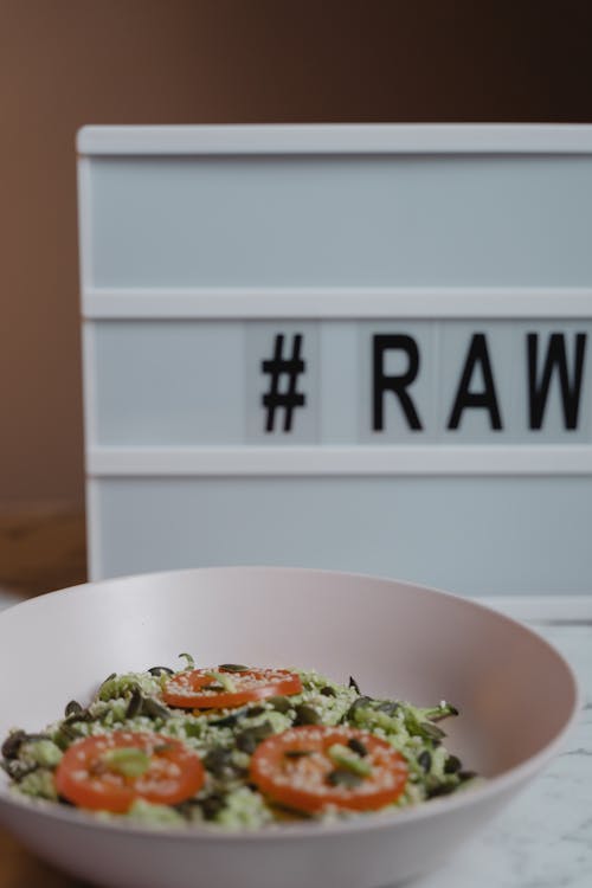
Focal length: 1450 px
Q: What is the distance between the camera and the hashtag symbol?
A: 669 mm
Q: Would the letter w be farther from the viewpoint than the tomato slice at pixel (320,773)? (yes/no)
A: yes
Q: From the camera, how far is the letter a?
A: 672 mm
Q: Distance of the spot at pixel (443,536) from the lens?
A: 684 mm
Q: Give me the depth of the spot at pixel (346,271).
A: 665 mm
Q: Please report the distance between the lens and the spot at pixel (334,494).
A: 679 mm
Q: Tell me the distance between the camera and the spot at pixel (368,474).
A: 676 mm
